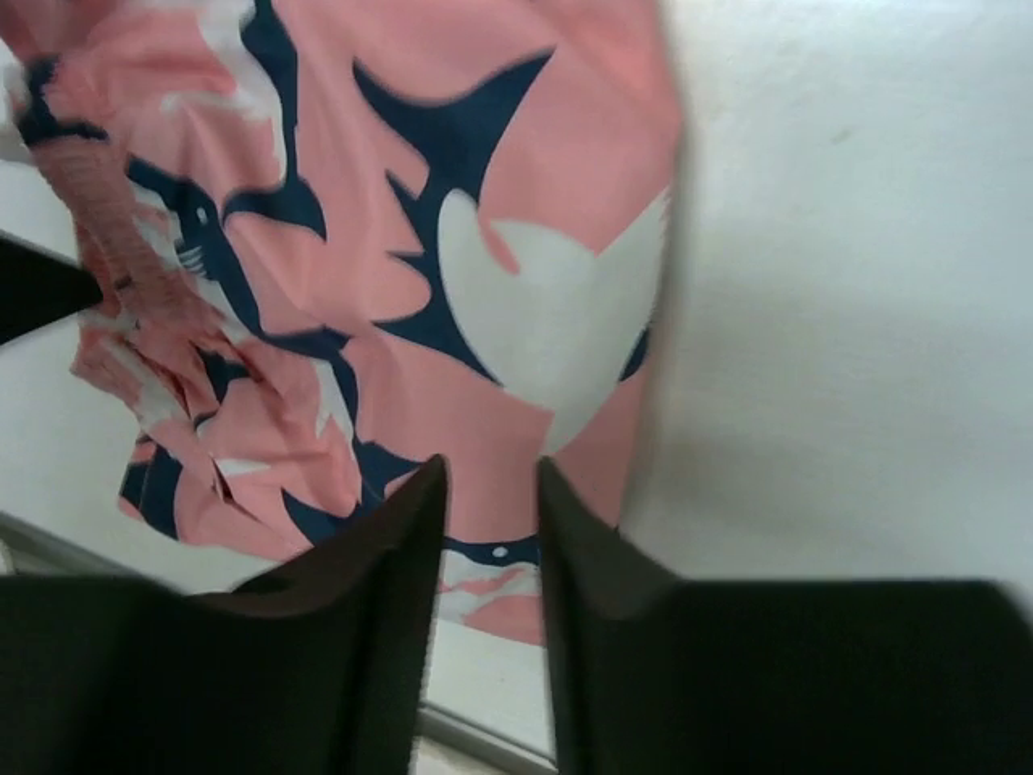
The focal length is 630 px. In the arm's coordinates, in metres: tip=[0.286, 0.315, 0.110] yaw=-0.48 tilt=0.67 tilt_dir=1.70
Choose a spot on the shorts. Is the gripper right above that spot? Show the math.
Shorts: at (485, 244)
Spot straight below the gripper: (560, 403)
Error right in the picture ≈ -0.023 m
Error up in the picture ≈ 0.046 m
Picture right, in the arm's axes = (cos(yaw), sin(yaw)) = (cos(-0.48), sin(-0.48)) = (0.887, -0.462)
Picture up, in the arm's axes = (-sin(yaw), cos(yaw)) = (0.462, 0.887)
Move = error right · picture right + error up · picture up = -0.023 · (0.887, -0.462) + 0.046 · (0.462, 0.887) = (0.001, 0.051) m
Target = tip + move = (0.286, 0.315) + (0.001, 0.051) = (0.287, 0.366) m
Length of the move = √(0.001² + 0.051²) = 0.051 m
Lined up (within 0.02 m)? 0.051 ≥ 0.02, so no
